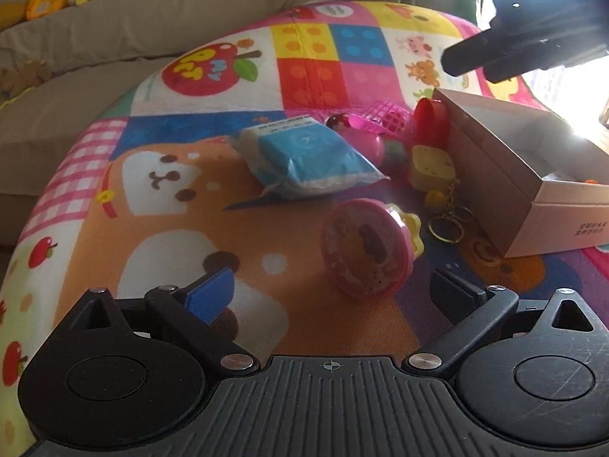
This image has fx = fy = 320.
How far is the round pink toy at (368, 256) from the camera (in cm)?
16.8
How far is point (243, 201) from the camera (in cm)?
23.6
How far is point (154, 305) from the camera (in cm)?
8.1
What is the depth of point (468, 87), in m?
0.55
